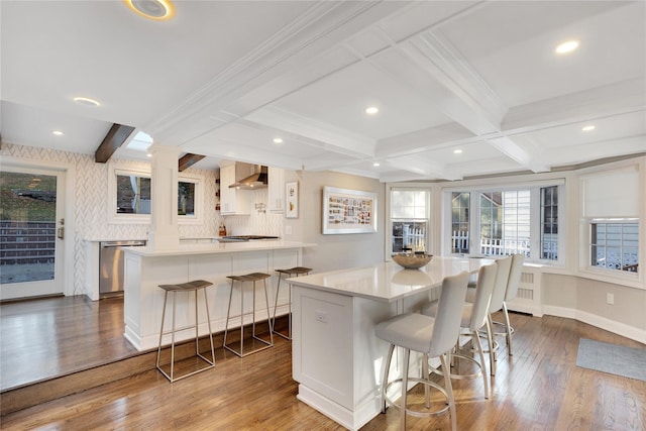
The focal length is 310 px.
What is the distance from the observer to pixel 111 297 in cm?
480

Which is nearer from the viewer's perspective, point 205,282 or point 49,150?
point 205,282

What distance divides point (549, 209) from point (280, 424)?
4.83 meters

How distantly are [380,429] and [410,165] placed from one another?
321cm

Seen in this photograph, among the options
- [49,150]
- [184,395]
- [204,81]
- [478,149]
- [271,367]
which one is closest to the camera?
[204,81]

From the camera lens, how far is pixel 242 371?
2.80 m

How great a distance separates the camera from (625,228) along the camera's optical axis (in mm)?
3816

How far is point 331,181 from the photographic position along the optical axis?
4.80 m

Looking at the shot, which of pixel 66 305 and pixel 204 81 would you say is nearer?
pixel 204 81

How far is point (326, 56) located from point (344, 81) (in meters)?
0.58

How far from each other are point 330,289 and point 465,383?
1558 millimetres

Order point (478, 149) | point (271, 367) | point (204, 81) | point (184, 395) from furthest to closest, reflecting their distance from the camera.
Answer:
point (478, 149), point (271, 367), point (184, 395), point (204, 81)

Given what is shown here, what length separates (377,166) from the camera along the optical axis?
190 inches

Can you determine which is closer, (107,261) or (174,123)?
(174,123)

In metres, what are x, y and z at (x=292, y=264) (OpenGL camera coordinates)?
(-0.42, -0.67, -4.22)

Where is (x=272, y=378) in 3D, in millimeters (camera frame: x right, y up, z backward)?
(-443, -1412, -2695)

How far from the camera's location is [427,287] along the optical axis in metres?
2.21

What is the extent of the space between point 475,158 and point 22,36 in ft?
15.5

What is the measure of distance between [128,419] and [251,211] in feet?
15.0

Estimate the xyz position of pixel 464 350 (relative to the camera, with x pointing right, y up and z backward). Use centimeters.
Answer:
(149, -142, -327)

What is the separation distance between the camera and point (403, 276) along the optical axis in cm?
263

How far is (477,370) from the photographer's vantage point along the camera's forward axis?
9.41 ft

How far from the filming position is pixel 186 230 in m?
6.47
